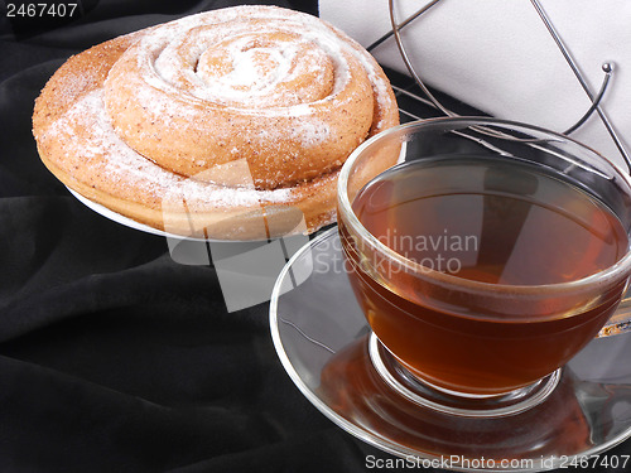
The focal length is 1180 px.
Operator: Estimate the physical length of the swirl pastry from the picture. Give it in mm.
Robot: 135
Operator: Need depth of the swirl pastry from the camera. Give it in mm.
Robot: 429
